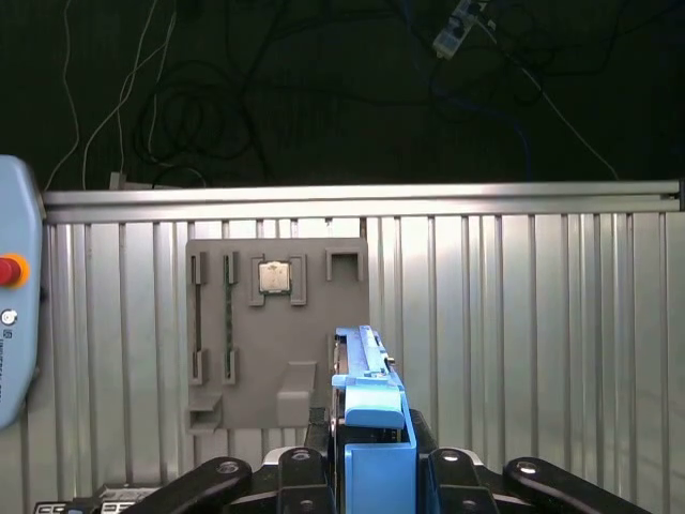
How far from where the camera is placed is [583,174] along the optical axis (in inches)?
52.59

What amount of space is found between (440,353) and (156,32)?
135.8 cm

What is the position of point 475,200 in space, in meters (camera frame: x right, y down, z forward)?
(0.156, -0.072, 0.494)

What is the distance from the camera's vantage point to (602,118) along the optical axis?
133.1 cm

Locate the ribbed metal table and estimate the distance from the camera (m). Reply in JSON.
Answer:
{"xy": [534, 322], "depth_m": 0.498}

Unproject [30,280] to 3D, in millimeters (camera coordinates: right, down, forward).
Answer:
(-336, 19, 451)

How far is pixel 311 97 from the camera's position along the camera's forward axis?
131.8 centimetres

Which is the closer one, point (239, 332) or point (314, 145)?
point (239, 332)

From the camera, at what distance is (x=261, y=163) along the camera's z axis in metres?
1.32

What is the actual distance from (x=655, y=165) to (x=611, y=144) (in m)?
0.16

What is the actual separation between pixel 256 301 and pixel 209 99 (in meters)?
1.06

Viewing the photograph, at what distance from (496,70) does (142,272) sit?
1.26 meters

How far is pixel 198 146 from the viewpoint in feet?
4.33

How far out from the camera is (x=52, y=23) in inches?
51.84

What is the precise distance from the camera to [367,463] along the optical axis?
118mm

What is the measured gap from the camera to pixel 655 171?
4.393 ft

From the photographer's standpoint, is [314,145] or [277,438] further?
[314,145]

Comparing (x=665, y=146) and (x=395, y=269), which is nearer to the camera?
(x=395, y=269)
